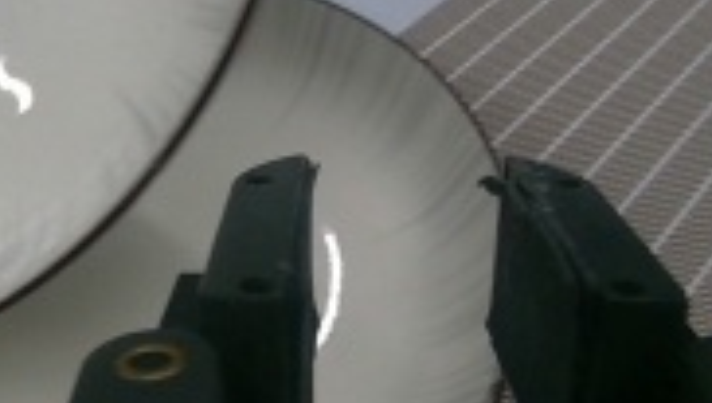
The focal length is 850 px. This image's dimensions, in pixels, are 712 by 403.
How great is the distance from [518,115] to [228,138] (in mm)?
82

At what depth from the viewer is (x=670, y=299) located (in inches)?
2.88

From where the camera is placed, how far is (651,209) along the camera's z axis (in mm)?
219

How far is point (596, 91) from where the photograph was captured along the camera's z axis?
248 millimetres

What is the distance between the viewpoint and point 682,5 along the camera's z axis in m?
0.276

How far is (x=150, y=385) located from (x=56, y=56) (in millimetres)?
101

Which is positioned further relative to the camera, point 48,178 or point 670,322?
point 48,178

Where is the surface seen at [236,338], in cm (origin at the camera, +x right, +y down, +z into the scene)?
(-1.1, 1.2, 7.5)

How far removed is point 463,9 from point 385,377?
142 millimetres

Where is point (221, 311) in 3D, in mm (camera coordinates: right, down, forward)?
(-12, 10, 75)

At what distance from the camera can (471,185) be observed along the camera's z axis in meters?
0.177

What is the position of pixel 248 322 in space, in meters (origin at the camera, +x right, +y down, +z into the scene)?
(-0.009, 0.011, 0.075)

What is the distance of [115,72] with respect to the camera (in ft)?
0.484

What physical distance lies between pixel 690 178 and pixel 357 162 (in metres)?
0.091

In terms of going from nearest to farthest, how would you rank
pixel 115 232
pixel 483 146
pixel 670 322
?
pixel 670 322 < pixel 483 146 < pixel 115 232

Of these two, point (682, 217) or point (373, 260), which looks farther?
point (682, 217)

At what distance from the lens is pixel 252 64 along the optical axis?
21.8cm

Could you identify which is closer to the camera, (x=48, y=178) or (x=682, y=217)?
(x=48, y=178)

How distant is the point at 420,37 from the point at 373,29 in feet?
0.211

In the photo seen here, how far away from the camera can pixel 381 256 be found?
189 mm

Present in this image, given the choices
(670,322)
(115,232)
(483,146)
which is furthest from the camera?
(115,232)

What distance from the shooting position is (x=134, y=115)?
14.5 cm
